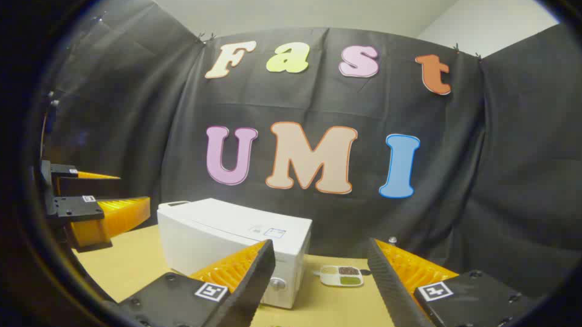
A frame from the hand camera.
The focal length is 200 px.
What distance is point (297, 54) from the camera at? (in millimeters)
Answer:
829
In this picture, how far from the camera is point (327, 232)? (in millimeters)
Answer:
784
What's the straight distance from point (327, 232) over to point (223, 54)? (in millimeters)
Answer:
1232
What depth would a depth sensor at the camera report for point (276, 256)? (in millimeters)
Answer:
390
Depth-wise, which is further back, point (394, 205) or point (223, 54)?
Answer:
point (223, 54)
